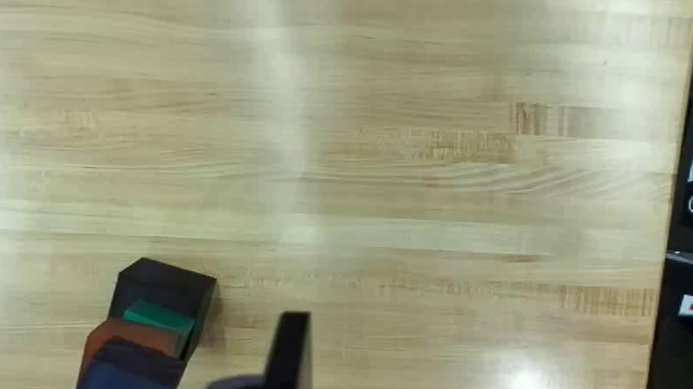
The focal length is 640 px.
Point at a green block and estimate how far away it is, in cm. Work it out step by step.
Pixel: (144, 312)
Edge pixels: (128, 308), (190, 329)
Apparent span = sqrt((190 - 128)^2 + (329 - 308)^2) = 65 px
Actual span ≈ 4.6 cm
Depth = focal length * actual span / apparent span = 640 * 4.6 / 65 = 45.3 cm
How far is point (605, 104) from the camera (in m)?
0.547
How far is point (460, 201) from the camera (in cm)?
55.8
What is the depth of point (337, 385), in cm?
58.2
